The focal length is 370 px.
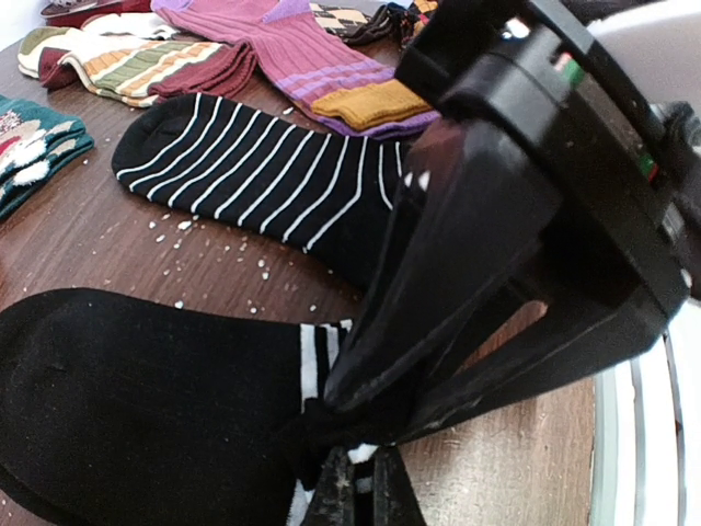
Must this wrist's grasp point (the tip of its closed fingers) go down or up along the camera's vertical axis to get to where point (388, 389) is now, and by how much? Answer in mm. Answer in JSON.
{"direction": "up", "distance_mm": 21}

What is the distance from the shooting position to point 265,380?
10.7 cm

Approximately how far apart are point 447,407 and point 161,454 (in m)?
0.081

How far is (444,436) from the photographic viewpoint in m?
0.110

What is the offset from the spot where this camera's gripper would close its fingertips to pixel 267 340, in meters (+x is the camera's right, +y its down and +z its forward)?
(-0.031, -0.031, 0.021)

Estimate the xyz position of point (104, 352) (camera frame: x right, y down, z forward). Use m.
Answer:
(-0.084, 0.026, 0.099)

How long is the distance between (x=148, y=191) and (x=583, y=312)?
16.8 centimetres

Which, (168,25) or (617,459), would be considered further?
(168,25)

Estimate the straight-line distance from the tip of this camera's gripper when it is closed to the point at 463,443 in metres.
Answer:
0.037

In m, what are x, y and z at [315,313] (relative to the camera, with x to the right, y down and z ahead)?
(-0.016, 0.014, 0.130)

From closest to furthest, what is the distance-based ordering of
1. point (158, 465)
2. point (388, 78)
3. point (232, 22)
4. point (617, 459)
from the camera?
1. point (158, 465)
2. point (617, 459)
3. point (388, 78)
4. point (232, 22)

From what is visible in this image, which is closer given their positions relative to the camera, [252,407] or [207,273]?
[252,407]

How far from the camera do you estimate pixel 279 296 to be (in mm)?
132

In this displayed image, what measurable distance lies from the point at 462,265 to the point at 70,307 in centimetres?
12.8

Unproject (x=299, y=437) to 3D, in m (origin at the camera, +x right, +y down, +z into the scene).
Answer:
(-0.017, 0.046, 0.096)

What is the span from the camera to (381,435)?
0.297ft

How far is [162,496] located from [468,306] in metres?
0.095

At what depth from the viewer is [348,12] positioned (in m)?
0.329

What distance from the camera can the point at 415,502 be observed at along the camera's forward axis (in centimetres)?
6.6

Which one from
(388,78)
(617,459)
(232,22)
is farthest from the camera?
(232,22)

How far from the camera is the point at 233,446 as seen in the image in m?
0.094

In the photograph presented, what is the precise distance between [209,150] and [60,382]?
0.414ft

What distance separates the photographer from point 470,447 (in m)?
0.108

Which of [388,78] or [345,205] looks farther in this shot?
[388,78]

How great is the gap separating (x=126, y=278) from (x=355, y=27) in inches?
11.84

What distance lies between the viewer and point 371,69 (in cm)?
23.4

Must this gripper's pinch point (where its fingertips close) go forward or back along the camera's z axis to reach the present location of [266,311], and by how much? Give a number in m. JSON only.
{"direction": "forward", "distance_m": 0.034}
